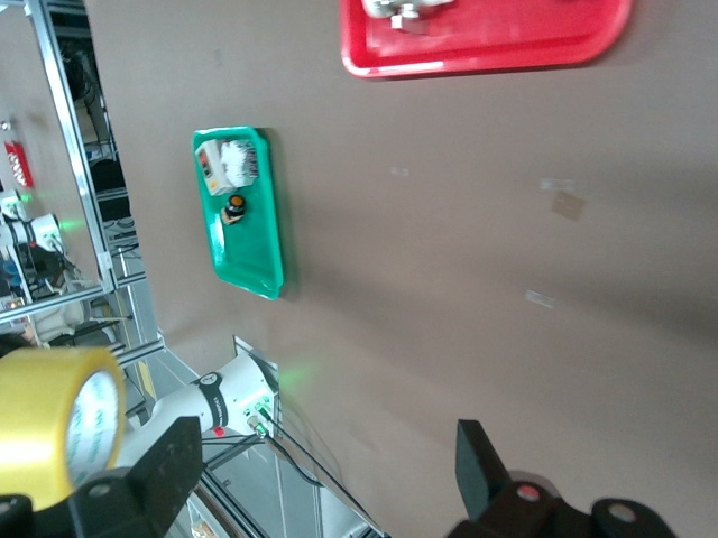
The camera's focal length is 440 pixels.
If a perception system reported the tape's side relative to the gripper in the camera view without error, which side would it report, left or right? left
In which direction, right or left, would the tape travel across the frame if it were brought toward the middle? right
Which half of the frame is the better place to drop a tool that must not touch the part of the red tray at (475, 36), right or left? left
